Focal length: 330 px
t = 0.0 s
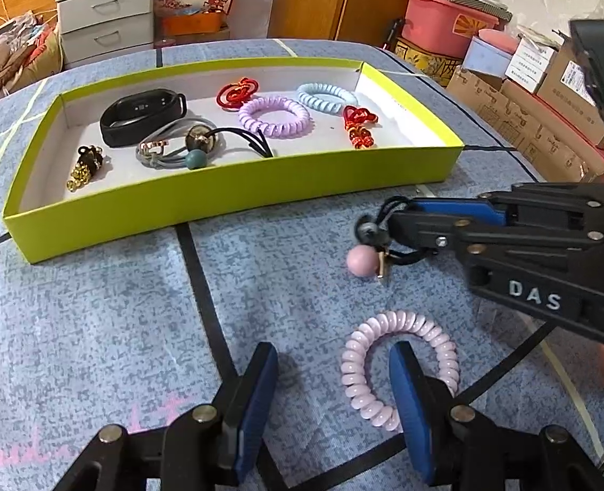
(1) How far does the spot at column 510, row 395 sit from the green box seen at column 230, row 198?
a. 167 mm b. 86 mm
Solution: a. 167 mm
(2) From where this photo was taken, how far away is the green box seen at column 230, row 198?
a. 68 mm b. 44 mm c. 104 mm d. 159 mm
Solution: d. 159 mm
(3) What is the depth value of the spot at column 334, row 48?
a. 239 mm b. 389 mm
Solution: b. 389 mm
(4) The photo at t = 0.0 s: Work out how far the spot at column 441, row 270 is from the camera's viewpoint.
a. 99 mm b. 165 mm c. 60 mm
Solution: b. 165 mm
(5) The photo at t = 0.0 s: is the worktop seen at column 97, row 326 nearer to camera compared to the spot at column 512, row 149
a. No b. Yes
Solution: b. Yes
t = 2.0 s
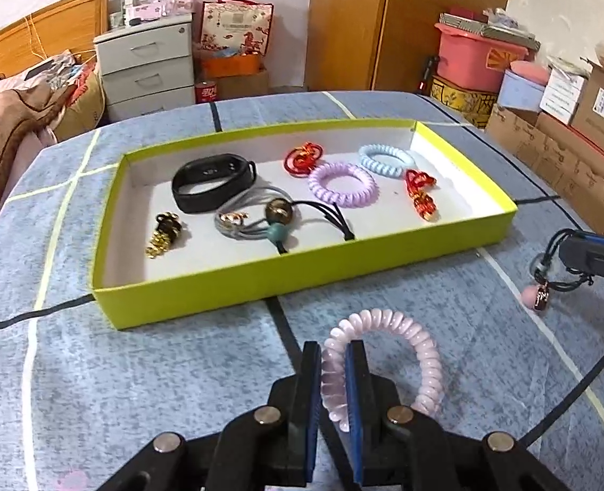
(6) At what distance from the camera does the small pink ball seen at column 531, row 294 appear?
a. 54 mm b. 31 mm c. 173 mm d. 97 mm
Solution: c. 173 mm
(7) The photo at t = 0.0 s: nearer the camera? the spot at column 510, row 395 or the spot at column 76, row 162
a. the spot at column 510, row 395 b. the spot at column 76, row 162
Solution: a. the spot at column 510, row 395
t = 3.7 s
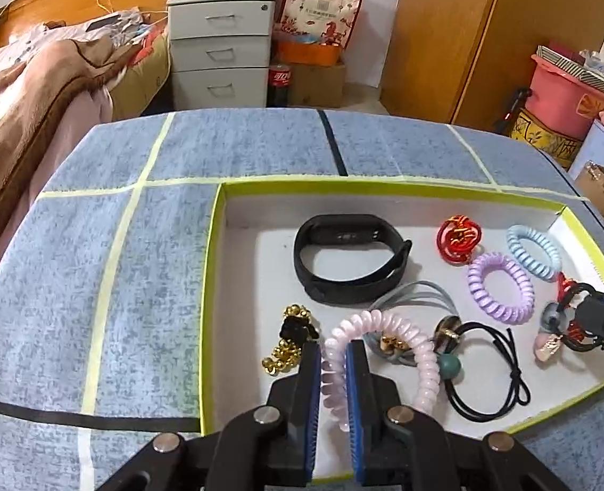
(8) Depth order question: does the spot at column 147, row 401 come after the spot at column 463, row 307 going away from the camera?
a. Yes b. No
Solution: b. No
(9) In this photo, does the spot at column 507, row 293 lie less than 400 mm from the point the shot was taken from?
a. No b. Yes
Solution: b. Yes
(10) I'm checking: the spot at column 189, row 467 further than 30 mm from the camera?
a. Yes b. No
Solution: a. Yes
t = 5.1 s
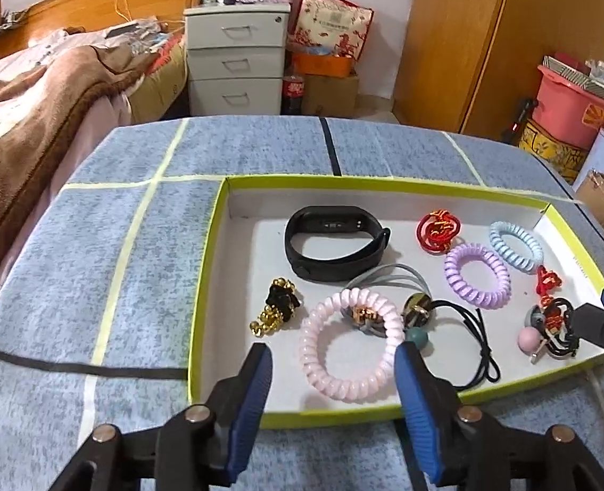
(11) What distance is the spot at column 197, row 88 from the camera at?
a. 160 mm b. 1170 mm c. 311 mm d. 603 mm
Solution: b. 1170 mm
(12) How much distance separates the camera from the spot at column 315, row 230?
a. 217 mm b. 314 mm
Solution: a. 217 mm
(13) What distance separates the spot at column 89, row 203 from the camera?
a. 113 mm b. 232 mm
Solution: b. 232 mm
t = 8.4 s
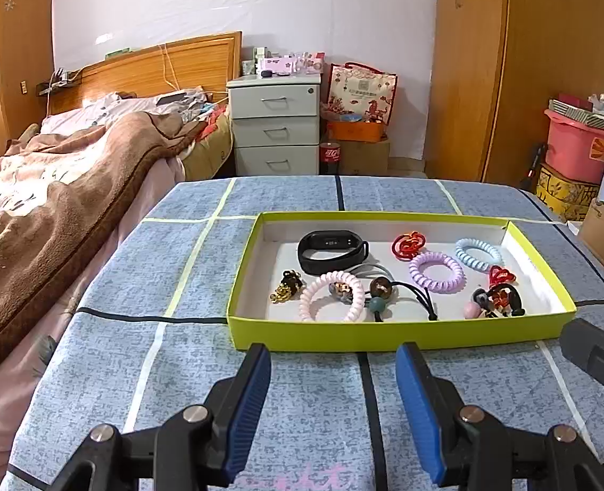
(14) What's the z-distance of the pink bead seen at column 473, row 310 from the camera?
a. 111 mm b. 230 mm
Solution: b. 230 mm
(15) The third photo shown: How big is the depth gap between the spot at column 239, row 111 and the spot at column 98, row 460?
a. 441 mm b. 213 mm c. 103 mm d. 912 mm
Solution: b. 213 mm
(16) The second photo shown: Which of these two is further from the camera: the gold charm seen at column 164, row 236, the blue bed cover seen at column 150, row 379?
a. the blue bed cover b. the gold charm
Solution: b. the gold charm
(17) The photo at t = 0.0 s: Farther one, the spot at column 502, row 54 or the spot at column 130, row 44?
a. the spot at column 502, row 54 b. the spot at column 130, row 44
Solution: b. the spot at column 130, row 44
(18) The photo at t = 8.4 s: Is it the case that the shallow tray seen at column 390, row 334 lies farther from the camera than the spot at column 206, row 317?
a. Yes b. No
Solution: b. No
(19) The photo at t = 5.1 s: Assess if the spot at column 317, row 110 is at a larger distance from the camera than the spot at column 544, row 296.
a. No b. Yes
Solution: b. Yes
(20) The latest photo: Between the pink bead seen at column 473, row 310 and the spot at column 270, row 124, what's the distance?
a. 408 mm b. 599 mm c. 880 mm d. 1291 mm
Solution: d. 1291 mm
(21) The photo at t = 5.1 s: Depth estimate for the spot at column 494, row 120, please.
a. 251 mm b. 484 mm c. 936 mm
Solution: c. 936 mm
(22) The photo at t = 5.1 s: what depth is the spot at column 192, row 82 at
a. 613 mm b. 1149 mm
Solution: b. 1149 mm
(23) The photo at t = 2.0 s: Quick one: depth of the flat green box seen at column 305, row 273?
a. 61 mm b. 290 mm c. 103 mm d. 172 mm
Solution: d. 172 mm
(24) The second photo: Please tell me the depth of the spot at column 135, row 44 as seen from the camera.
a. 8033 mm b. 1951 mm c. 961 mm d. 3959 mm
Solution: c. 961 mm
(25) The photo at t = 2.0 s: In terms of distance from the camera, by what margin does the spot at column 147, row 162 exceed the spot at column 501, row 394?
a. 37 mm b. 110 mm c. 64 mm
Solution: b. 110 mm
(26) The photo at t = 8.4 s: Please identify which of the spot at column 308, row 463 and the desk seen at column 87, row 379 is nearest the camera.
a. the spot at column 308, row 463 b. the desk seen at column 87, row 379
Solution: a. the spot at column 308, row 463
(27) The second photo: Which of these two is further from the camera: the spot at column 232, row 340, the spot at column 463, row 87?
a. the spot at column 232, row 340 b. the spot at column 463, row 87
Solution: b. the spot at column 463, row 87
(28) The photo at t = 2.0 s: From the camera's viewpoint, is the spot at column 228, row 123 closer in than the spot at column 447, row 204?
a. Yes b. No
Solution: b. No
